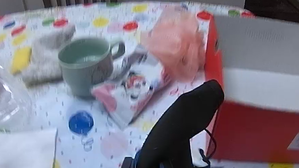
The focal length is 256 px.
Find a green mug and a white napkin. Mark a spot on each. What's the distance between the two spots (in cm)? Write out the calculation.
Green mug: pixel (88, 66), depth ≈ 34.8 cm
White napkin: pixel (16, 154), depth ≈ 32.0 cm
Gap across the image ≈ 16.0 cm
Depth gap = 34.8 - 32.0 = 2.8 cm
Distance = √(gap across the image² + depth gap²) = √(16.0² + 2.8²) = 16.2 cm
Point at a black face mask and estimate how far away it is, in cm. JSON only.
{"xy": [180, 117], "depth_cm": 13.3}
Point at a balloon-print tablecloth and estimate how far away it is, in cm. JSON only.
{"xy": [98, 144], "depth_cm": 33.6}
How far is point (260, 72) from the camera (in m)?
0.432
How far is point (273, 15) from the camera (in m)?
2.186
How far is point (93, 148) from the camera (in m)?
0.332
